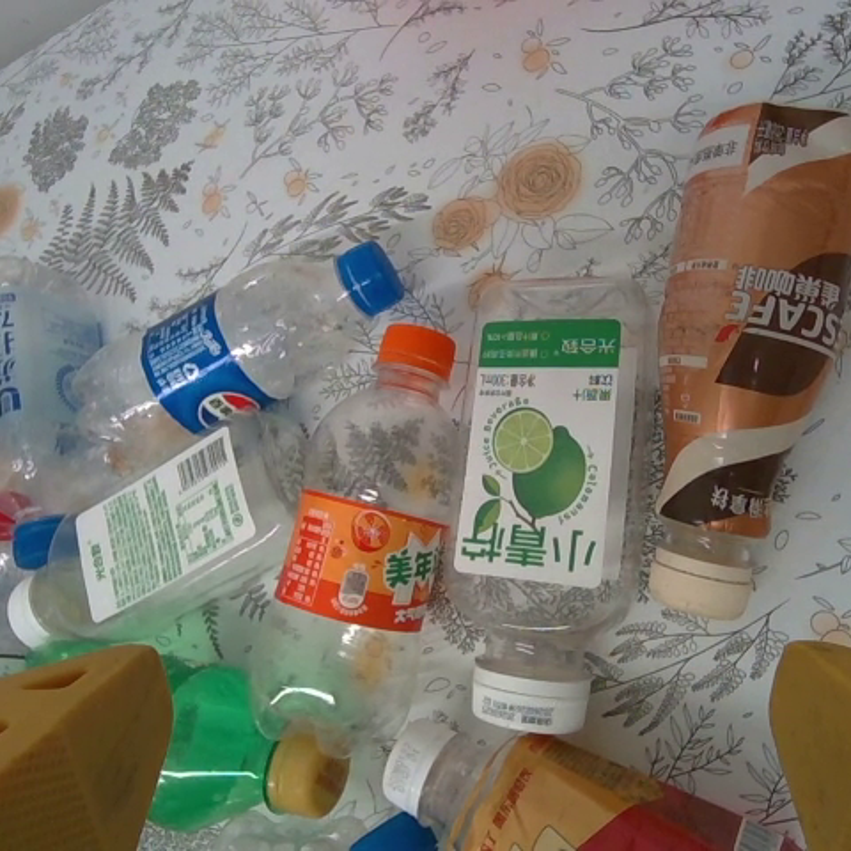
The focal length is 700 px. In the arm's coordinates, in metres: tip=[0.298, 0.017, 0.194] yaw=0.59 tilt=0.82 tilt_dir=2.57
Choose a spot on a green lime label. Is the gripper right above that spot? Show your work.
Green lime label: at (539, 470)
Spot straight below the gripper: (666, 642)
Error right in the image ≈ -0.032 m
Error up in the image ≈ 0.059 m
Image right, in the arm's axes = (cos(yaw), sin(yaw)) = (cos(0.59), sin(0.59)) = (0.831, 0.556)
Image up, in the arm's axes = (-sin(yaw), cos(yaw)) = (-0.556, 0.831)
Move = error right · image right + error up · image up = -0.032 · (0.831, 0.556) + 0.059 · (-0.556, 0.831) = (-0.059, 0.031) m
Target = tip + move = (0.298, 0.017) + (-0.059, 0.031) = (0.239, 0.048) m
Distance to move = √((-0.059)² + 0.031²) = 0.067 m
Lined up (within 0.02 m)? 0.067 ≥ 0.02, so no
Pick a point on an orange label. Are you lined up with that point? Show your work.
Orange label: at (367, 550)
Spot straight below the gripper: (666, 642)
Error right in the image ≈ -0.091 m
Error up in the image ≈ 0.032 m
Image right, in the arm's axes = (cos(yaw), sin(yaw)) = (cos(0.59), sin(0.59)) = (0.831, 0.556)
Image up, in the arm's axes = (-sin(yaw), cos(yaw)) = (-0.556, 0.831)
Move = error right · image right + error up · image up = -0.091 · (0.831, 0.556) + 0.032 · (-0.556, 0.831) = (-0.093, -0.024) m
Target = tip + move = (0.298, 0.017) + (-0.093, -0.024) = (0.205, -0.007) m
Distance to move = √((-0.093)² + (-0.024)²) = 0.096 m
Lined up (within 0.02 m)? 0.096 ≥ 0.02, so no
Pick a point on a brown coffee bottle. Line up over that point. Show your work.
Brown coffee bottle: at (757, 328)
Spot straight below the gripper: (666, 642)
Error right in the image ≈ 0.043 m
Error up in the image ≈ 0.093 m
Image right, in the arm's axes = (cos(yaw), sin(yaw)) = (cos(0.59), sin(0.59)) = (0.831, 0.556)
Image up, in the arm's axes = (-sin(yaw), cos(yaw)) = (-0.556, 0.831)
Move = error right · image right + error up · image up = 0.043 · (0.831, 0.556) + 0.093 · (-0.556, 0.831) = (-0.016, 0.101) m
Target = tip + move = (0.298, 0.017) + (-0.016, 0.101) = (0.282, 0.118) m
Distance to move = √((-0.016)² + 0.101²) = 0.102 m
Lined up before moving (within 0.02 m)? 0.102 ≥ 0.02, so no
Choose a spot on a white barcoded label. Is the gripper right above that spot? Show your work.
White barcoded label: at (155, 532)
Spot straight below the gripper: (666, 642)
Error right in the image ≈ -0.206 m
Error up in the image ≈ 0.046 m
Image right, in the arm's axes = (cos(yaw), sin(yaw)) = (cos(0.59), sin(0.59)) = (0.831, 0.556)
Image up, in the arm's axes = (-sin(yaw), cos(yaw)) = (-0.556, 0.831)
Move = error right · image right + error up · image up = -0.206 · (0.831, 0.556) + 0.046 · (-0.556, 0.831) = (-0.197, -0.076) m
Target = tip + move = (0.298, 0.017) + (-0.197, -0.076) = (0.101, -0.059) m
Distance to move = √((-0.197)² + (-0.076)²) = 0.211 m
Lined up (within 0.02 m)? 0.211 ≥ 0.02, so no
